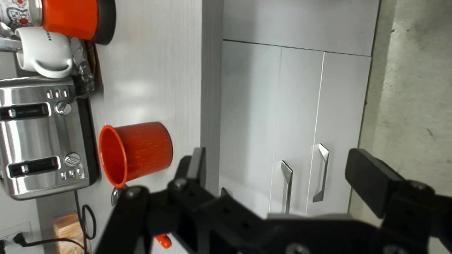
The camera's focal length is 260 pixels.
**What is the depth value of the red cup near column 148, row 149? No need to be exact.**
37 centimeters

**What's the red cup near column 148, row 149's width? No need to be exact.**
8 centimeters

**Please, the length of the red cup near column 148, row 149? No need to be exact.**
11 centimeters

